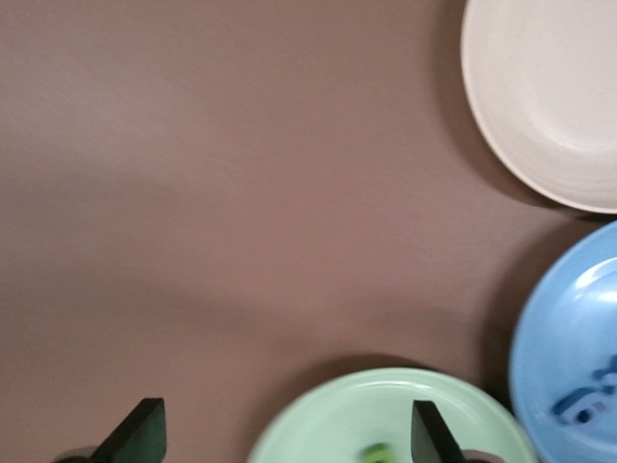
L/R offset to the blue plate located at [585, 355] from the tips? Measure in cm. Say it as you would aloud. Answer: twenty centimetres to the right
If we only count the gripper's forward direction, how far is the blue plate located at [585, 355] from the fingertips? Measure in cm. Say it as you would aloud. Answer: twelve centimetres
